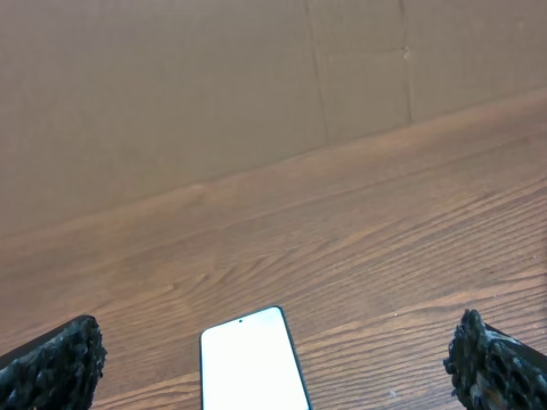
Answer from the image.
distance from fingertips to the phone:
20.6 cm
